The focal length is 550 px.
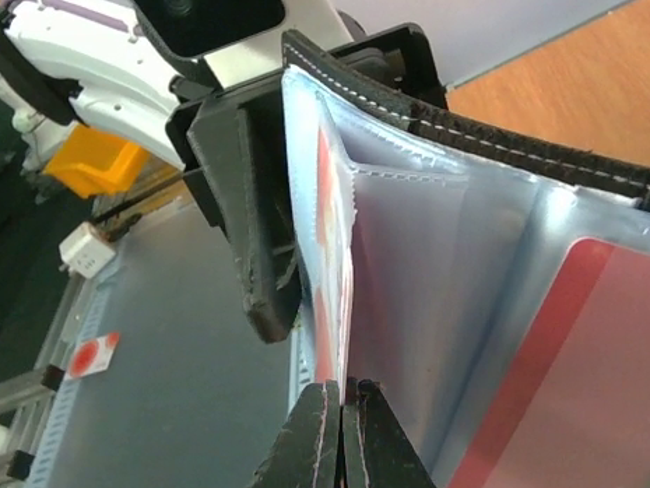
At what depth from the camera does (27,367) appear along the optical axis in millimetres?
2541

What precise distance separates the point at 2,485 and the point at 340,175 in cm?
75.5

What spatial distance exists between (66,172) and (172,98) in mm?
627

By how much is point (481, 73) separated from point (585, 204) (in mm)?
690

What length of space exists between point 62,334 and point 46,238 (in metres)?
2.854

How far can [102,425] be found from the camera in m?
0.643

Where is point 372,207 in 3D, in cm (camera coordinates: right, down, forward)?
(0.8, -0.6, 9.0)

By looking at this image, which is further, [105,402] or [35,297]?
[35,297]

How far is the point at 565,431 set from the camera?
0.112 meters

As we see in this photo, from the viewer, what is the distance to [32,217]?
372.5cm

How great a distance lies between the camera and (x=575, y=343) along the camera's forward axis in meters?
0.100

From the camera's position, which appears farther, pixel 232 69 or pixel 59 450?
pixel 59 450

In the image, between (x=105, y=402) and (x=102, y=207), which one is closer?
(x=105, y=402)

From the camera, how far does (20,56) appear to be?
0.416m

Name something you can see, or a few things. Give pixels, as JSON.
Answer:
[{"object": "white-and-red credit card", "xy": [331, 235]}]

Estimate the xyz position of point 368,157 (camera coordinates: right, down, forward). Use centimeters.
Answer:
(0.8, -1.6, 10.0)

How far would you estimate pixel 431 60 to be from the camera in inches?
7.58

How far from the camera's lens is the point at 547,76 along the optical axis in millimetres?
578
